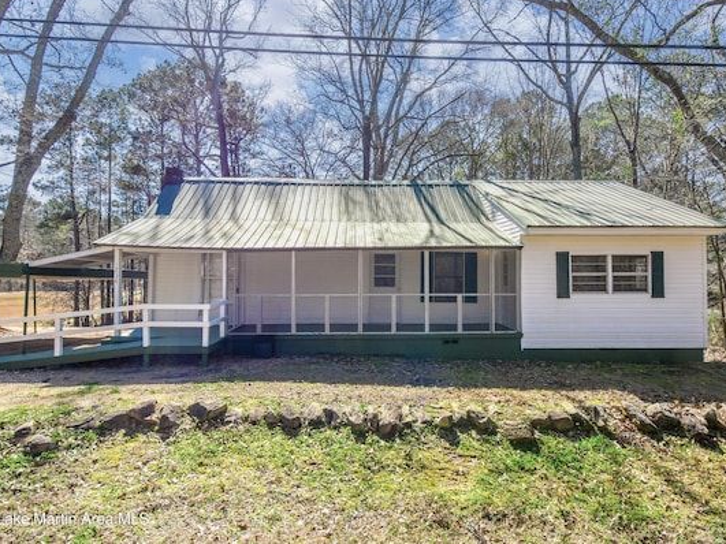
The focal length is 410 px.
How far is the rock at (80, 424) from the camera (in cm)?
491.8
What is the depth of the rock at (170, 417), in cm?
503.5
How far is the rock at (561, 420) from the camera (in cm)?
518.0
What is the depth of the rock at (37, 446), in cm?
446.1
